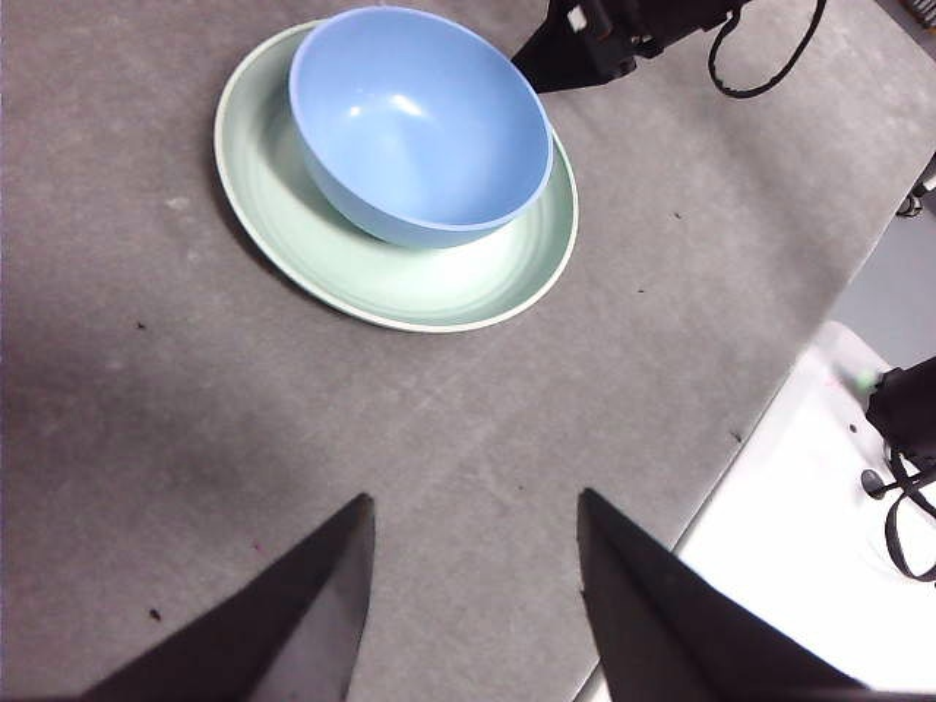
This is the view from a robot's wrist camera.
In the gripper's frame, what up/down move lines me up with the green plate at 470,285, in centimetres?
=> 2.4 centimetres down.
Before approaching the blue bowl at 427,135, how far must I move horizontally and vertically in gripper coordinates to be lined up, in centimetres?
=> 3.2 centimetres to the left; 5.3 centimetres up.
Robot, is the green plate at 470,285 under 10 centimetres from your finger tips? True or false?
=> False.
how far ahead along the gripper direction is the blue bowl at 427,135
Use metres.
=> 0.316 metres.
